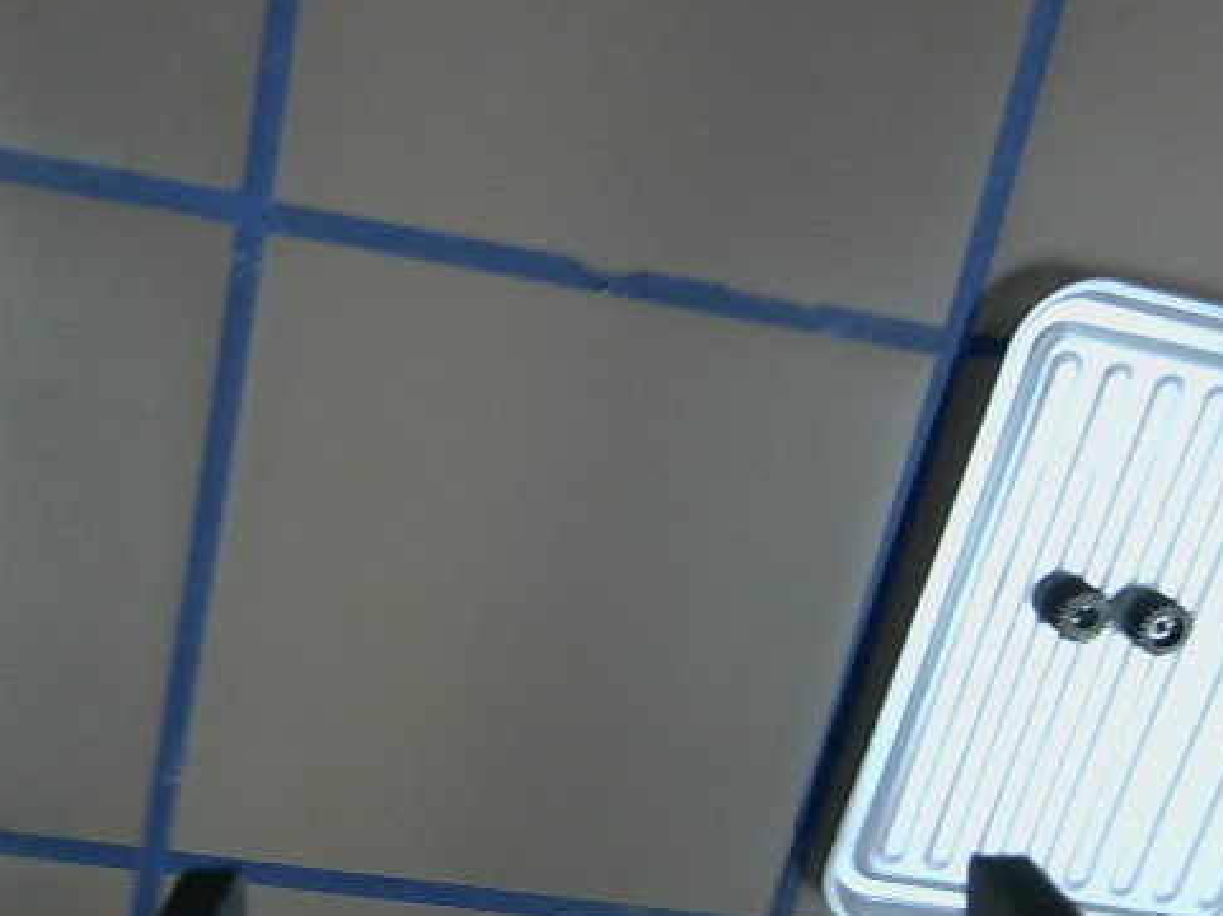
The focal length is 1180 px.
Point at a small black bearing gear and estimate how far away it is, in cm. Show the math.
Location: (1069, 601)
Opposite edges: (1041, 580), (1099, 630)
Span in pixels = √((1099 − 1041)² + (630 − 580)²) = 77 px
Real span ≈ 2.7 cm
Depth = focal length × real span ÷ span in pixels = 1180 × 2.7 ÷ 77 = 41.4 cm
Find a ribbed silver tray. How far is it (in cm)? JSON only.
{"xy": [1147, 446], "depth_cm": 42.4}
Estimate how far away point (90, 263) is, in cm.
37.5
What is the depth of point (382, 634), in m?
0.421
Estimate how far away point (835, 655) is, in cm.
44.0
